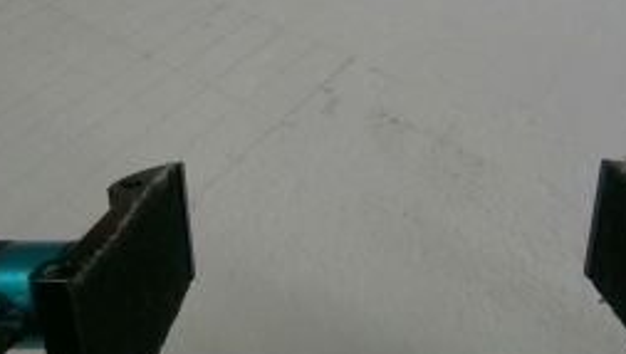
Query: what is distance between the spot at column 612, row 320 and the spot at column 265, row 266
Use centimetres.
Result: 9.8
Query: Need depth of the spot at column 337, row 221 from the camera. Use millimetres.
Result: 172
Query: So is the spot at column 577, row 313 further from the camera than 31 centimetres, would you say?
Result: nope
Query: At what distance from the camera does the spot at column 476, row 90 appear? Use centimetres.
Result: 21.0
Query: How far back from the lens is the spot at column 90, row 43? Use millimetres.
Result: 250
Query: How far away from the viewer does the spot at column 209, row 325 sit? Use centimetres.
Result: 15.1
